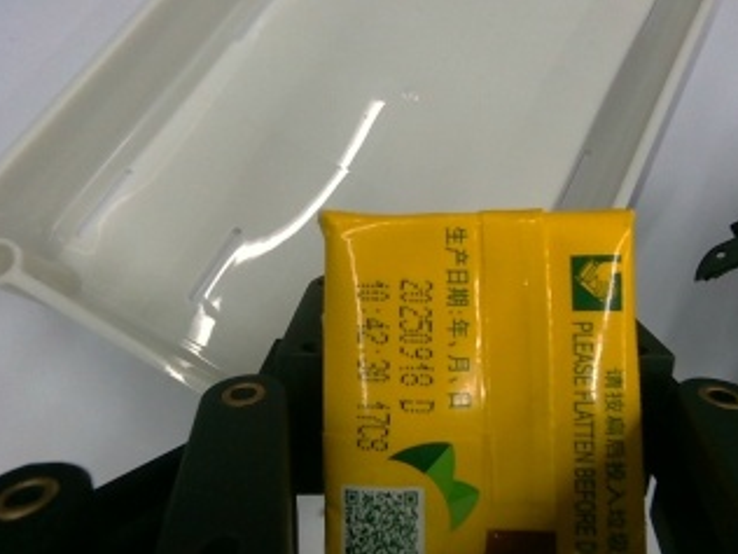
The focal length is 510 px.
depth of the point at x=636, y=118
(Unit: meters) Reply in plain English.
The image puts the point at x=636, y=118 at a depth of 0.230 meters.

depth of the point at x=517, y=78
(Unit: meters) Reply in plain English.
The image puts the point at x=517, y=78 at a depth of 0.251 meters.

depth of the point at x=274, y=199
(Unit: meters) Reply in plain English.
The image puts the point at x=274, y=199 at a depth of 0.230 meters.

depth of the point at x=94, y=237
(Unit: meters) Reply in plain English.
The image puts the point at x=94, y=237 at a depth of 0.223 meters.

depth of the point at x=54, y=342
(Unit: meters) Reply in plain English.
The image puts the point at x=54, y=342 at a depth of 0.207 meters.

